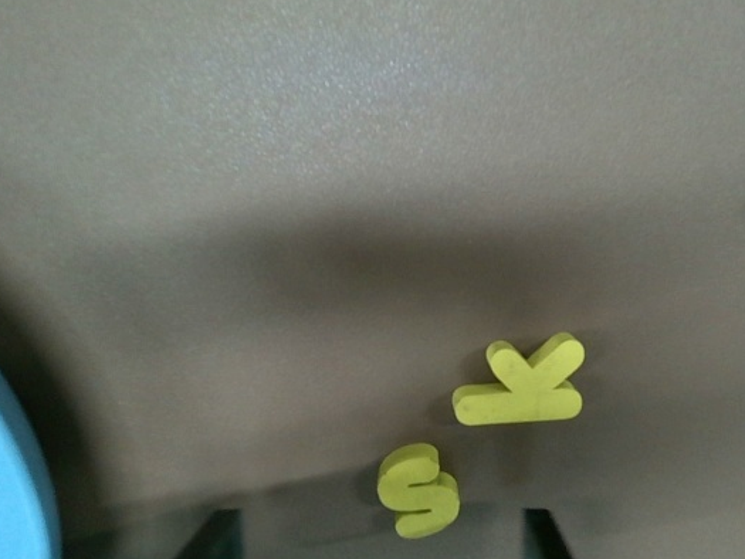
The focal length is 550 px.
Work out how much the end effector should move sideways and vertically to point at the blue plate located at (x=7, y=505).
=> 0.090 m left, 0.019 m up
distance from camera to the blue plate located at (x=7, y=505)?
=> 0.134 m
